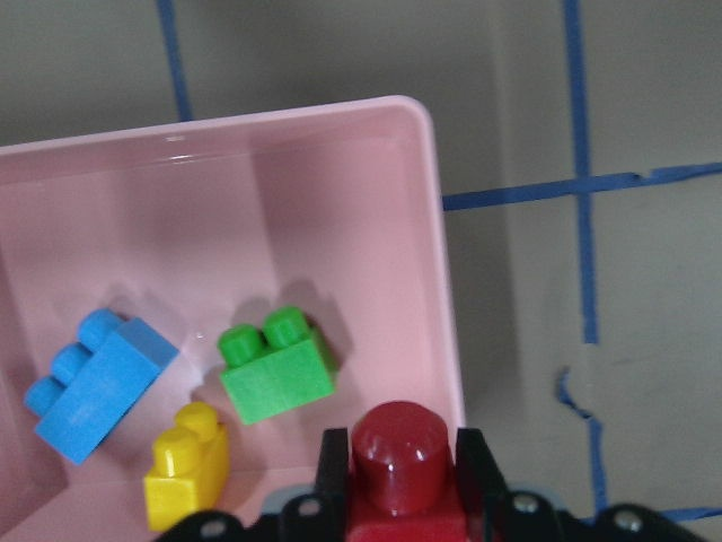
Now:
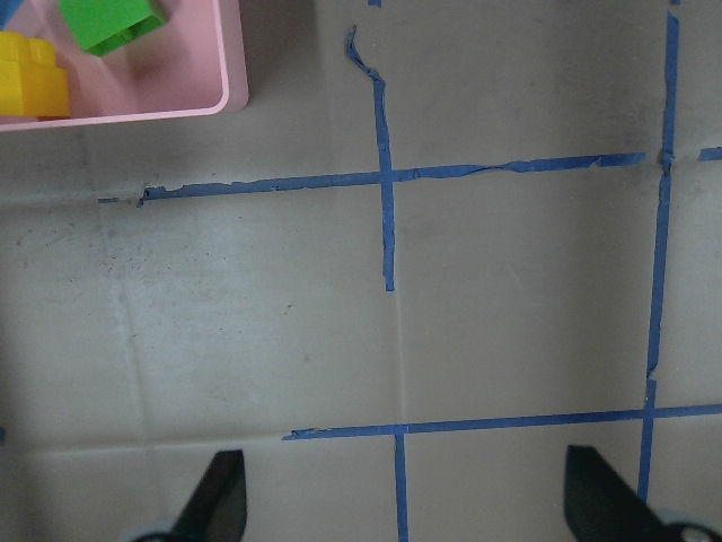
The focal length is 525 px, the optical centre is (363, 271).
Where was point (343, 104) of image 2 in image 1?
[546, 446]
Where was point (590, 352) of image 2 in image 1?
out of view
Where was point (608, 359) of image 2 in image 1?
out of view
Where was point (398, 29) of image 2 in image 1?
[616, 367]
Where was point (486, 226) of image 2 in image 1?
out of view
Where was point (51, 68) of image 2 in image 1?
[210, 437]
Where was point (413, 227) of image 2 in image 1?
out of view
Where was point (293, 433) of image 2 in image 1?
out of view
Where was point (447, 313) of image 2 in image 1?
out of view
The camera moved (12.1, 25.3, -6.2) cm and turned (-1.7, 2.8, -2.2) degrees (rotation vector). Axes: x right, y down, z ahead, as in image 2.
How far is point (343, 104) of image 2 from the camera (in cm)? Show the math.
Same point in image 1: (546, 446)
Lens distortion: small
With the camera's turn undone = (546, 446) rotated by (1.7, -2.8, 2.2) degrees = (510, 433)
Shift in y = 433 − 104 = 329 px
Pixels from centre = 433 − 271 = 162 px
Depth = (focal length × move down − pixels from centre × move ahead) / shift = (525 × 25.3 − 162 × (-6.2)) / 329 = (13282.5 − (-1004.4)) / 329 = 14286.9 / 329 = 43.4 cm
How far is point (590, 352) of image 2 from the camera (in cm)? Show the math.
Same point in image 1: out of view, so can't triangulate
Depth ≈ 48.7 cm
